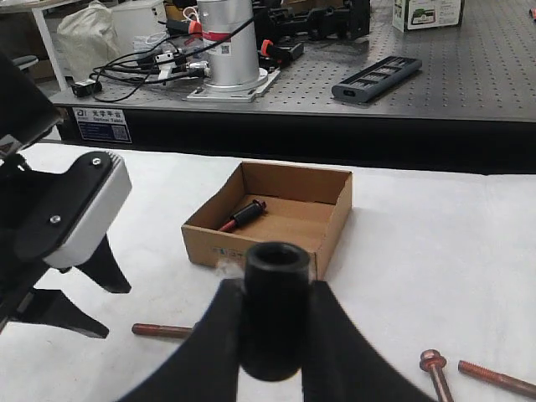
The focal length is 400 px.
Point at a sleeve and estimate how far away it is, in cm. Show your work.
Pixel: (275, 336)
Opposite edges: (270, 381), (279, 242)
Size in the image = sqrt((279 - 270)^2 + (381 - 242)^2) = 139 px
Actual size ≈ 3.6 cm
Depth = focal length * actual size / size in the image = 400 * 3.6 / 139 = 10.4 cm
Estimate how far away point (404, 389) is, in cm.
6.3
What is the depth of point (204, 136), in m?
0.727
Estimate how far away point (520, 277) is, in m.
0.389
